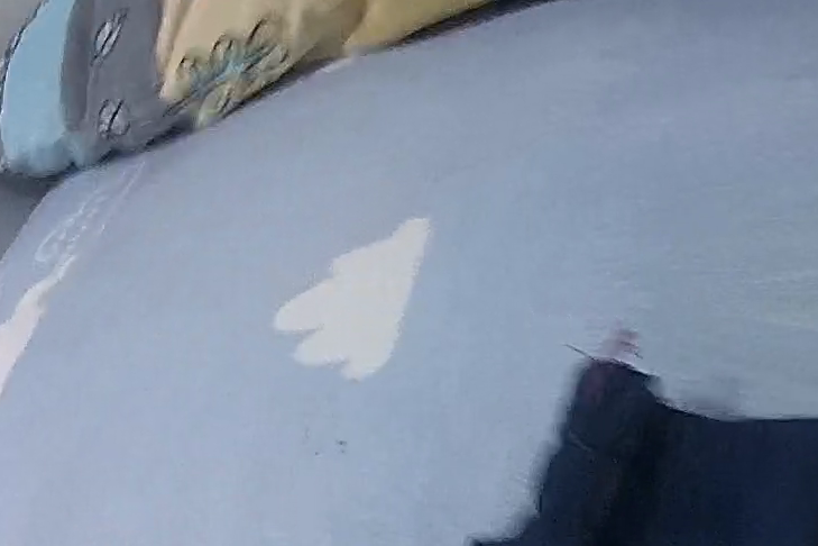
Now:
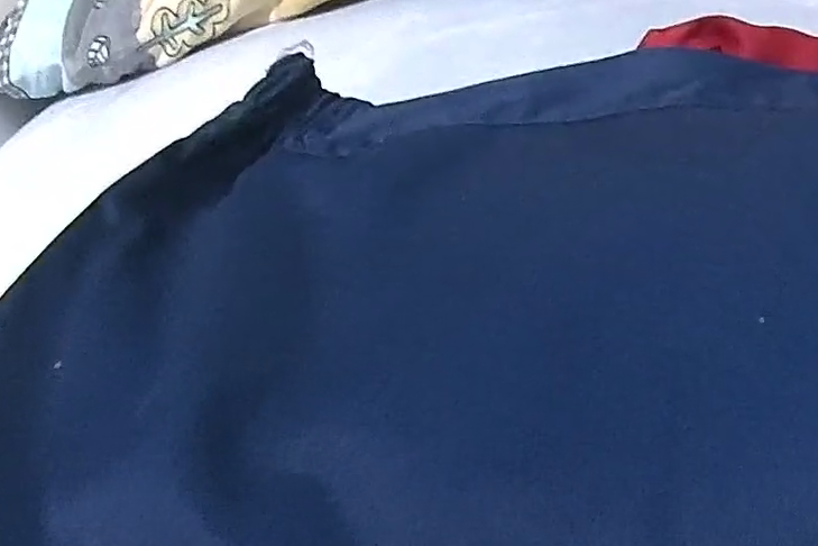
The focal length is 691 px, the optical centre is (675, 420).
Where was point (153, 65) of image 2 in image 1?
[191, 125]
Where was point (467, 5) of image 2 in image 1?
[680, 51]
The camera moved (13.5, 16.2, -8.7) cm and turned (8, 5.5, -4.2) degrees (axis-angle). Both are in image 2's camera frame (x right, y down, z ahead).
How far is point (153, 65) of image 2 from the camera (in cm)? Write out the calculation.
Same point in image 1: (191, 125)
Lens distortion: too large to triangulate
Depth: about 48.5 cm
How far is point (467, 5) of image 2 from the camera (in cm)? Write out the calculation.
Same point in image 1: (680, 51)
Lens distortion: too large to triangulate
Depth: about 42.1 cm
